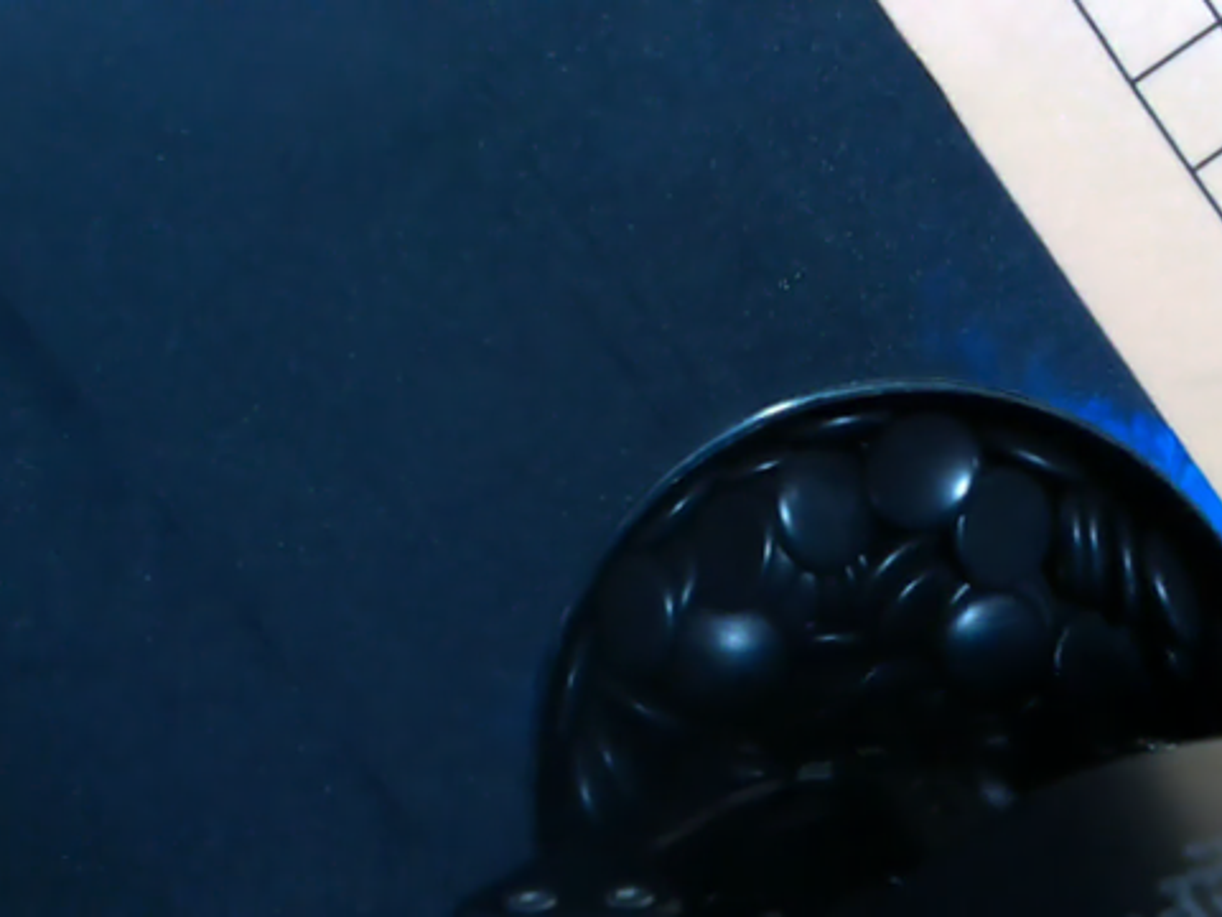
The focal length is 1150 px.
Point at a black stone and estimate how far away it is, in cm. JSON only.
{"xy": [925, 449], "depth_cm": 20.0}
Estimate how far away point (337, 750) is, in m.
0.24
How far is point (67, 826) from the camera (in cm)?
23.4
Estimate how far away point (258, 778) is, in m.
0.24
